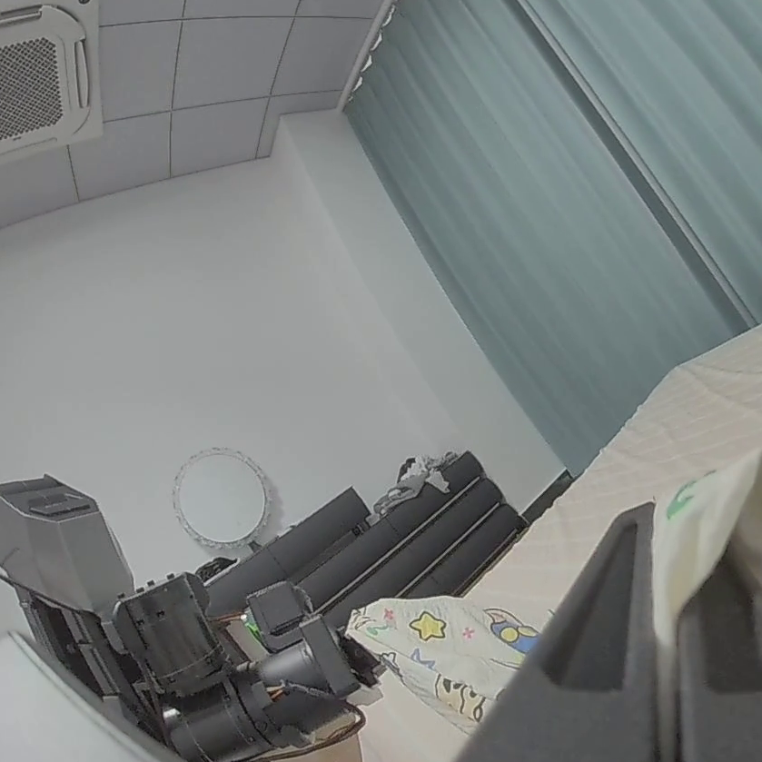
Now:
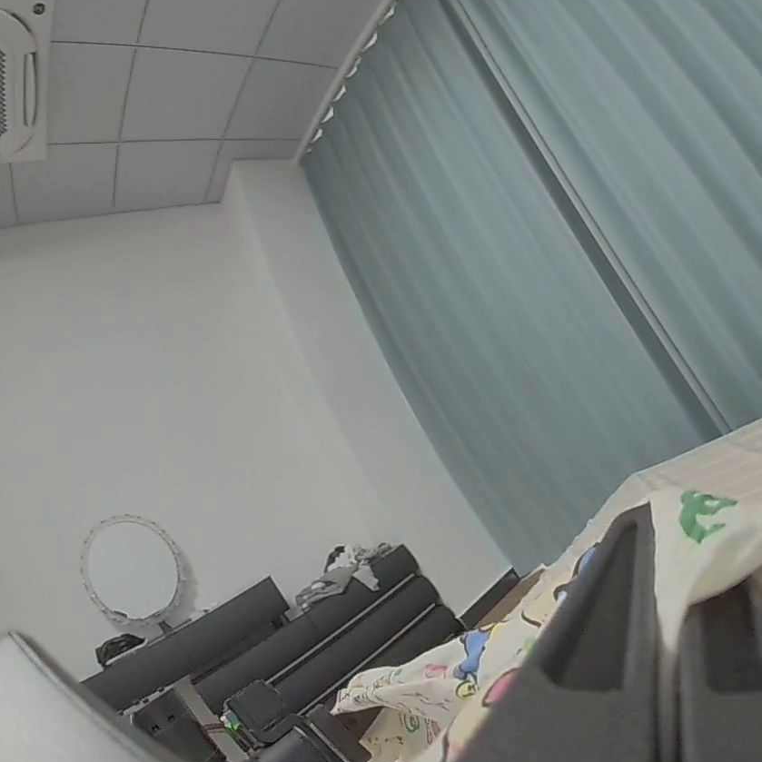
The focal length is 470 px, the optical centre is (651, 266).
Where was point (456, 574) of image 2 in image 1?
[517, 475]
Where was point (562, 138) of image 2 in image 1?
[596, 68]
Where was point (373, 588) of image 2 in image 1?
[444, 491]
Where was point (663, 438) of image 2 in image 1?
[697, 336]
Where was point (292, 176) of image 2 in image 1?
[338, 124]
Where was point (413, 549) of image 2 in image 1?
[478, 455]
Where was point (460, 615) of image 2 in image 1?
[522, 512]
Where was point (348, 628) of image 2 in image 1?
[422, 530]
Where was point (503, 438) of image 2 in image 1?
[555, 347]
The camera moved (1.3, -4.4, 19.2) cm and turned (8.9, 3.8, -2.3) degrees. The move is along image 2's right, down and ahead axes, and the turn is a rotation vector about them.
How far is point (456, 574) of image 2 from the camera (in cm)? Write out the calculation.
Match in image 1: (517, 475)
Lens distortion: too large to triangulate
Depth ≈ 201.6 cm
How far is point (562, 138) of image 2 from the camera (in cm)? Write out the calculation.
Match in image 1: (596, 68)
Lens distortion: too large to triangulate
Depth ≈ 174.0 cm
